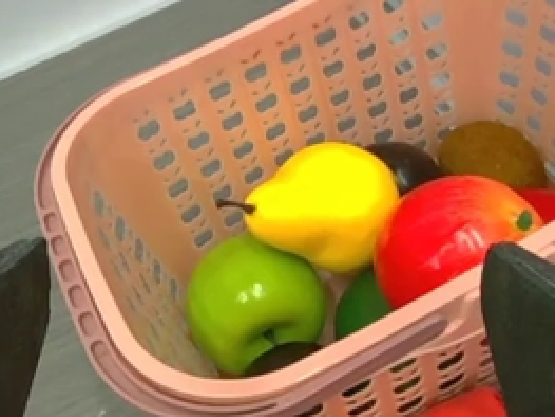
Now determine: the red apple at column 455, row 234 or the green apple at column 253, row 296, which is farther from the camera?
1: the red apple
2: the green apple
2

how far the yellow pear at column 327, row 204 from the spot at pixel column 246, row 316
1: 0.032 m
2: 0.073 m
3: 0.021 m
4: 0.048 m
2

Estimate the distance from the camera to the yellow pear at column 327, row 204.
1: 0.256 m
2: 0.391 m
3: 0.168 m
2

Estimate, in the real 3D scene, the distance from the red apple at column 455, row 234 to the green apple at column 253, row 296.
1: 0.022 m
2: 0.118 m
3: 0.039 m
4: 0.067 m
2

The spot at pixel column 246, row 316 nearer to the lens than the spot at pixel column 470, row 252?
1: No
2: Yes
1

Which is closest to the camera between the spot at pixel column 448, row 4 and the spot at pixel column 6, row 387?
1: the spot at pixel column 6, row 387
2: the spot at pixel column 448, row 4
1

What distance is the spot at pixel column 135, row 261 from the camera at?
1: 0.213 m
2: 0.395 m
2

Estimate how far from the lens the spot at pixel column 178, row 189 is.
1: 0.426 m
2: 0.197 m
1

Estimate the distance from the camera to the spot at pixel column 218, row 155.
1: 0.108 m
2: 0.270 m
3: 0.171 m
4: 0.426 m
4

